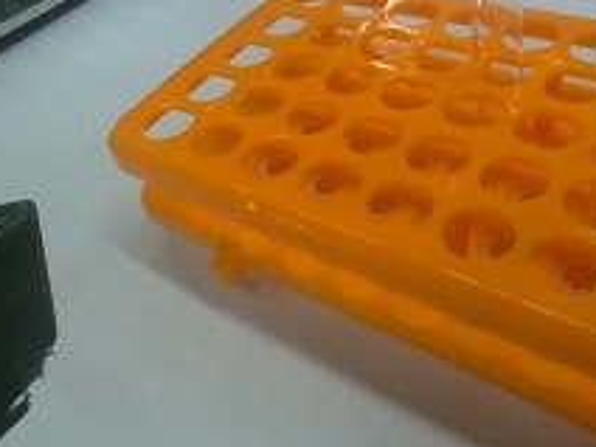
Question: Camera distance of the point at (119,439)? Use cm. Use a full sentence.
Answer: The distance between the lens and the point at (119,439) is 18.6 centimeters.

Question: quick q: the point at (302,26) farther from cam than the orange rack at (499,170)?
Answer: Yes

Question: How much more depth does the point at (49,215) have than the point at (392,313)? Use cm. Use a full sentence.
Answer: The point at (49,215) is farther from the camera than the point at (392,313) by 9.2 centimeters.

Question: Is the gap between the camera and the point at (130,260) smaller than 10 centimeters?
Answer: No

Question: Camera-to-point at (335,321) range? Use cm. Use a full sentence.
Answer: Measured from the camera, the point at (335,321) is 20.1 centimeters away.

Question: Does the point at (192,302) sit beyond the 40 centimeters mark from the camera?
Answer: No

